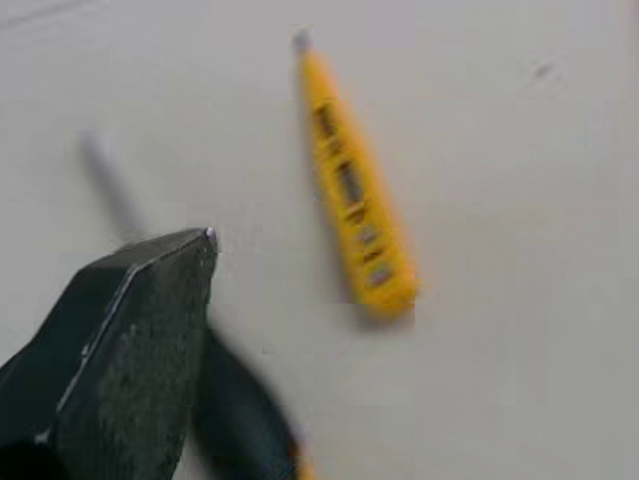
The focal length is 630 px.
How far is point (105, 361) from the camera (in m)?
0.062
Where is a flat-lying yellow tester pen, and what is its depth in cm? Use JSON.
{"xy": [374, 253], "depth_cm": 17.5}
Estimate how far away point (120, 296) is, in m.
0.067
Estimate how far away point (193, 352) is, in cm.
9.0
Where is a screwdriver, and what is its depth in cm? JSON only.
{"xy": [247, 441], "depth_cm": 15.0}
